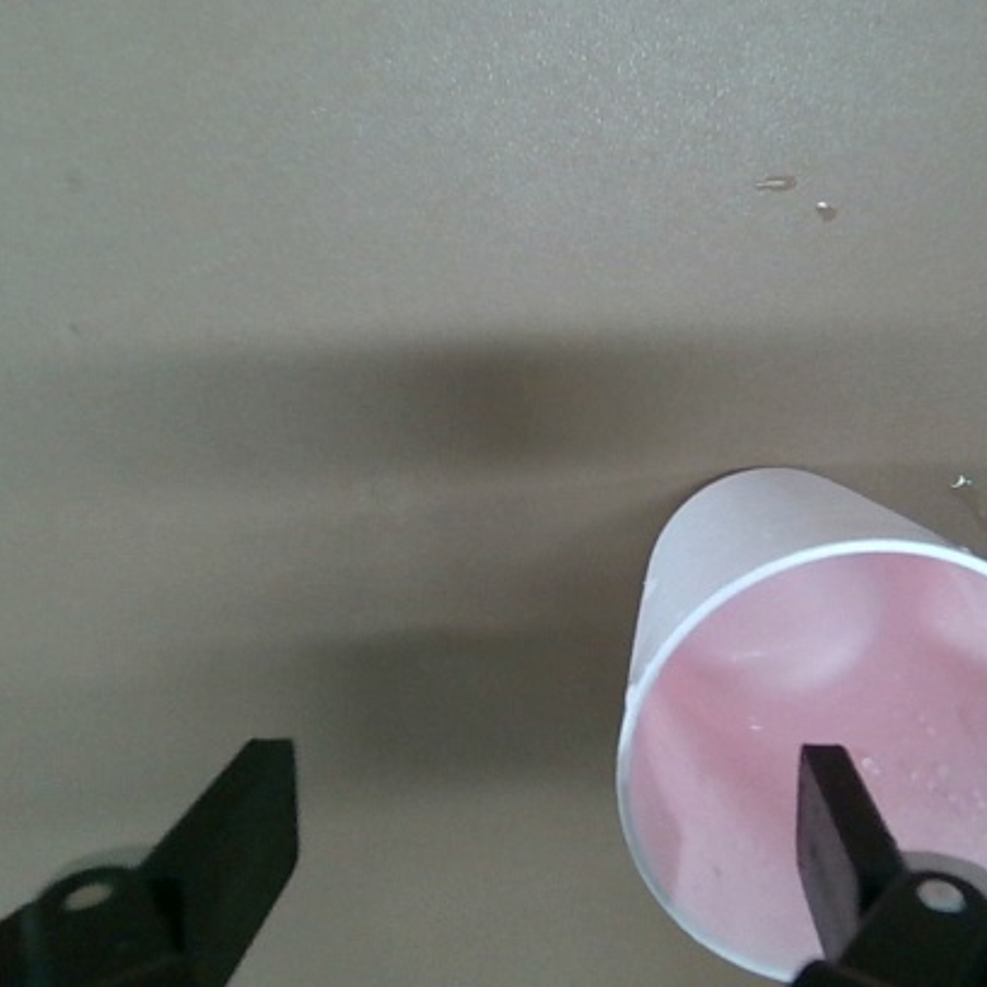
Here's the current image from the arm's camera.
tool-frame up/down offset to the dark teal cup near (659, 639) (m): Dark teal cup not visible.
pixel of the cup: (891, 640)
